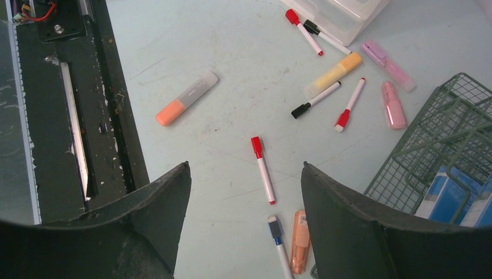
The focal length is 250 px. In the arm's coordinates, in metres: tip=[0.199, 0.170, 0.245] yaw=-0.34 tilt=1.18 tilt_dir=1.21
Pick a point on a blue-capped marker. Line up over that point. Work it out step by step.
Blue-capped marker: at (274, 225)
Where the gripper would land: (236, 195)
Gap right in the image ≈ 0.055 m
Gap up in the image ≈ -0.041 m
Image right, in the arm's axes = (cos(yaw), sin(yaw)) = (cos(-0.34), sin(-0.34)) = (0.943, -0.333)
Image up, in the arm's axes = (-sin(yaw), cos(yaw)) = (0.333, 0.943)
Move = gap right × image right + gap up × image up = 0.055 × (0.943, -0.333) + (-0.041) × (0.333, 0.943) = (0.038, -0.057) m
Goal = tip + move = (0.199, 0.170) + (0.038, -0.057) = (0.237, 0.113) m
Distance to move = √(0.038² + (-0.057)²) = 0.069 m
Lined up already (within 0.02 m)? 0.069 ≥ 0.02, so no
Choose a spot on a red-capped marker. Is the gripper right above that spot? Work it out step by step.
Red-capped marker: at (255, 139)
Where the gripper would land: (236, 195)
Gap right in the image ≈ 0.029 m
Gap up in the image ≈ 0.084 m
Image right, in the arm's axes = (cos(yaw), sin(yaw)) = (cos(-0.34), sin(-0.34)) = (0.943, -0.333)
Image up, in the arm's axes = (-sin(yaw), cos(yaw)) = (0.333, 0.943)
Move = gap right × image right + gap up × image up = 0.029 × (0.943, -0.333) + 0.084 × (0.333, 0.943) = (0.055, 0.070) m
Goal = tip + move = (0.199, 0.170) + (0.055, 0.070) = (0.254, 0.240) m
Distance to move = √(0.055² + 0.070²) = 0.089 m
Lined up (within 0.02 m)? 0.089 ≥ 0.02, so no
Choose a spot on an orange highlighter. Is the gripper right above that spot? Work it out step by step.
Orange highlighter: at (301, 238)
Where the gripper would land: (236, 195)
Gap right in the image ≈ 0.093 m
Gap up in the image ≈ -0.059 m
Image right, in the arm's axes = (cos(yaw), sin(yaw)) = (cos(-0.34), sin(-0.34)) = (0.943, -0.333)
Image up, in the arm's axes = (-sin(yaw), cos(yaw)) = (0.333, 0.943)
Move = gap right × image right + gap up × image up = 0.093 × (0.943, -0.333) + (-0.059) × (0.333, 0.943) = (0.068, -0.087) m
Goal = tip + move = (0.199, 0.170) + (0.068, -0.087) = (0.267, 0.083) m
Distance to move = √(0.068² + (-0.087)²) = 0.110 m
Lined up (within 0.02 m)? 0.110 ≥ 0.02, so no
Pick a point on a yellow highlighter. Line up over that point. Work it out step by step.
Yellow highlighter: at (353, 60)
Where the gripper would land: (236, 195)
Gap right in the image ≈ 0.199 m
Gap up in the image ≈ 0.227 m
Image right, in the arm's axes = (cos(yaw), sin(yaw)) = (cos(-0.34), sin(-0.34)) = (0.943, -0.333)
Image up, in the arm's axes = (-sin(yaw), cos(yaw)) = (0.333, 0.943)
Move = gap right × image right + gap up × image up = 0.199 × (0.943, -0.333) + 0.227 × (0.333, 0.943) = (0.263, 0.148) m
Goal = tip + move = (0.199, 0.170) + (0.263, 0.148) = (0.462, 0.318) m
Distance to move = √(0.263² + 0.148²) = 0.302 m
Lined up already (within 0.02 m)? 0.302 ≥ 0.02, so no
